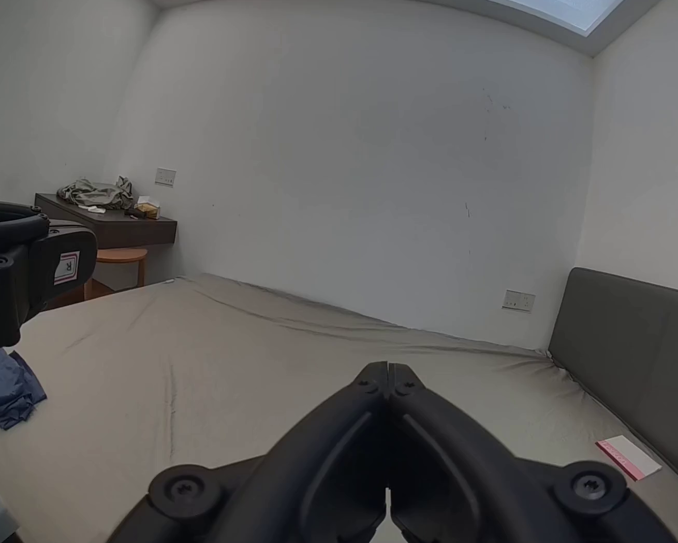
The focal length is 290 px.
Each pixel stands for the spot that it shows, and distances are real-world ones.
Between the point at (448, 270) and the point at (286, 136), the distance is 43.4 in.
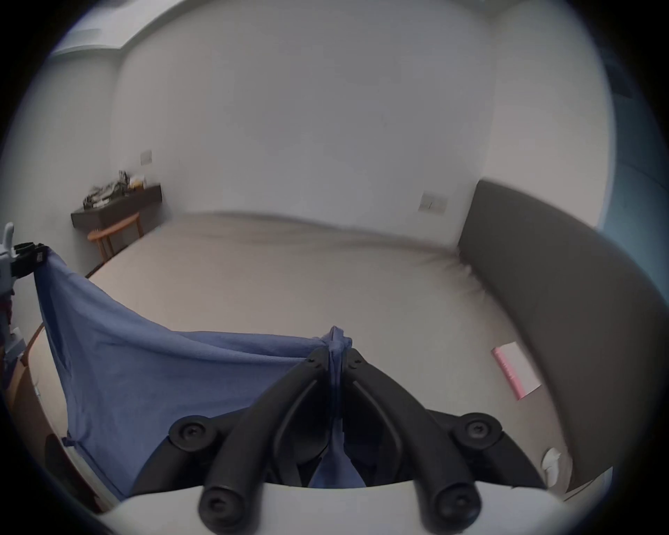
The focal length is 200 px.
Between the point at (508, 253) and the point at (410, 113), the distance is 34.9 in.
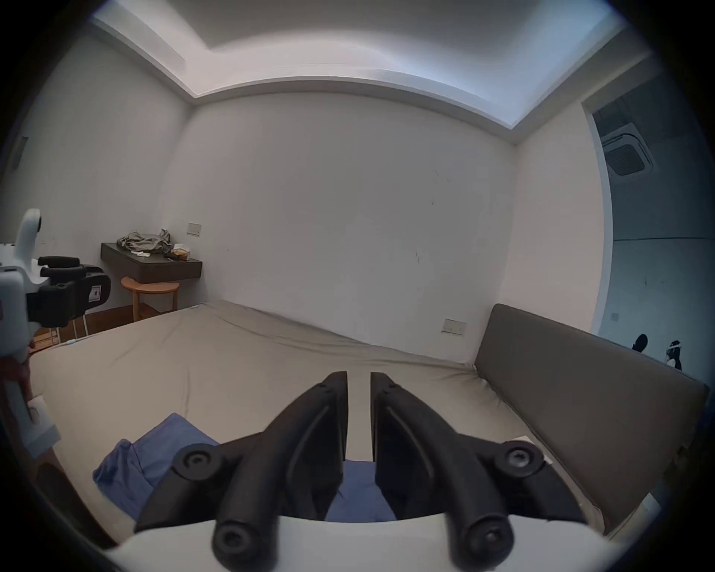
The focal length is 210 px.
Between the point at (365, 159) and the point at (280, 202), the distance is 26.4 in.
